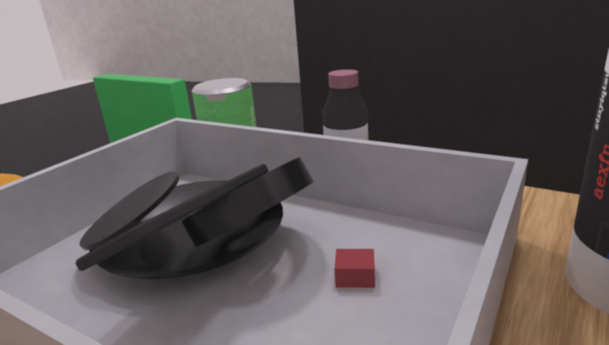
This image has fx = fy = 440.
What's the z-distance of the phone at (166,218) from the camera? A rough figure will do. 10 in
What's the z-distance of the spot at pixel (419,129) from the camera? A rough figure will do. 33 in
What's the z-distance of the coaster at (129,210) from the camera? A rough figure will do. 15 in
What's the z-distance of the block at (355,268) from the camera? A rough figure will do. 13 in
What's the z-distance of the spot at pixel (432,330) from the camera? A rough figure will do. 11 in
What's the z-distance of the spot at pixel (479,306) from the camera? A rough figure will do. 8 in
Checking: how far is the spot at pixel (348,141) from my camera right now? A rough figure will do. 17 in
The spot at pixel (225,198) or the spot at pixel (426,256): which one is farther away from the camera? the spot at pixel (426,256)
